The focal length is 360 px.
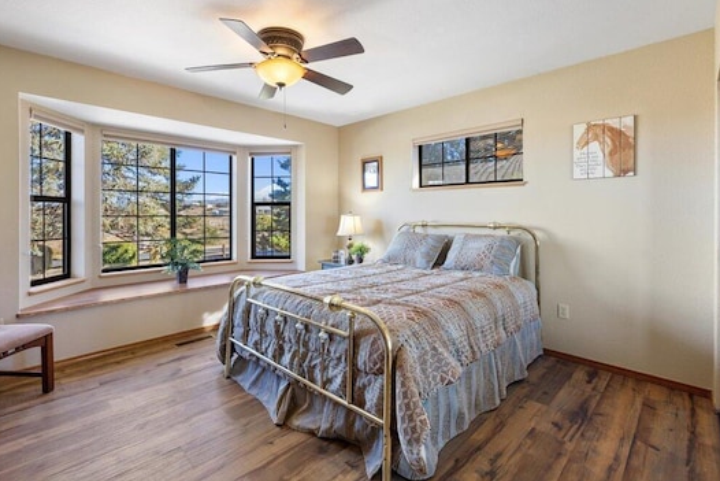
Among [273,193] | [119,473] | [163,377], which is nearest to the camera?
[119,473]

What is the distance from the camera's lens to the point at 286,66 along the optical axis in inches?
83.9

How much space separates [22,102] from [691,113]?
4.98 meters

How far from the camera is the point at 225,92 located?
11.7 ft

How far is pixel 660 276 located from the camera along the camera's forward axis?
2761 mm

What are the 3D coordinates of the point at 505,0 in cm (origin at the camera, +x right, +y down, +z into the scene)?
(84, -139, 209)

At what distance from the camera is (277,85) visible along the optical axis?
7.68 feet

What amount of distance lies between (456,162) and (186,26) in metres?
2.75

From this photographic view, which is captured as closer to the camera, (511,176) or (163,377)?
(163,377)

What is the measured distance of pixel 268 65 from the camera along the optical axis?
211cm

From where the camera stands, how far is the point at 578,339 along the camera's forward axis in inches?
124

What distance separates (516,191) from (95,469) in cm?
358

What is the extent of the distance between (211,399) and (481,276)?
223 cm

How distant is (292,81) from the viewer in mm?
2230

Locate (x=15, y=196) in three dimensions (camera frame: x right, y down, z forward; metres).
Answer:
(-2.62, -0.33, 2.64)

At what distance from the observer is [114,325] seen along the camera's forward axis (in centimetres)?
321

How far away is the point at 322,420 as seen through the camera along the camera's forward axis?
2058 millimetres

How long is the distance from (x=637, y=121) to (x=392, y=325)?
2.51 meters

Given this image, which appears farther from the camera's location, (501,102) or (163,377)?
(501,102)

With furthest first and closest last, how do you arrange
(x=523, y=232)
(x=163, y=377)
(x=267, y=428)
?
1. (x=523, y=232)
2. (x=163, y=377)
3. (x=267, y=428)

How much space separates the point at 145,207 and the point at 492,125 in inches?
149

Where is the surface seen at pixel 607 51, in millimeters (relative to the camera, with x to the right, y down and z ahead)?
(1871, -1443, 2812)
